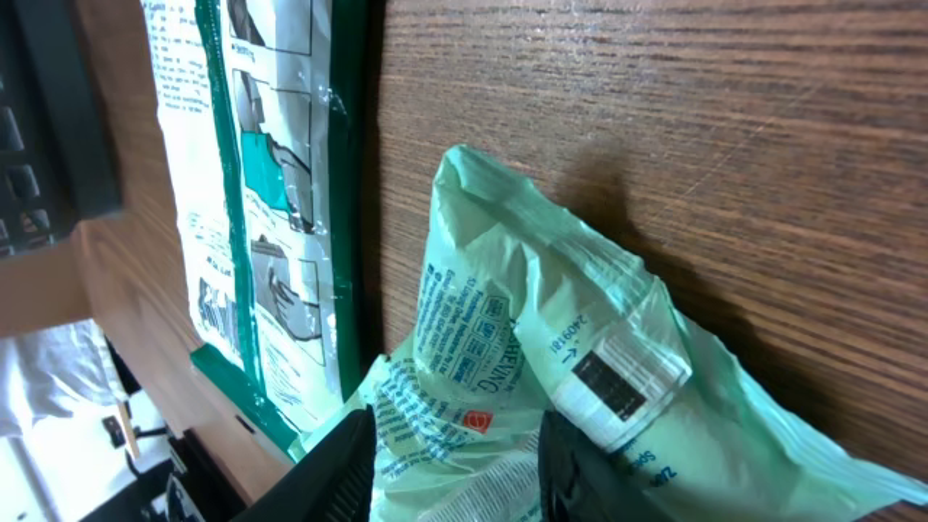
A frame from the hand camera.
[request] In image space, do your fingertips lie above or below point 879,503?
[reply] Above.
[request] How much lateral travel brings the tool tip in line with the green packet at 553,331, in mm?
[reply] Right by 16 mm.
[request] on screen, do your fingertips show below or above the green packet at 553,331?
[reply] Below.
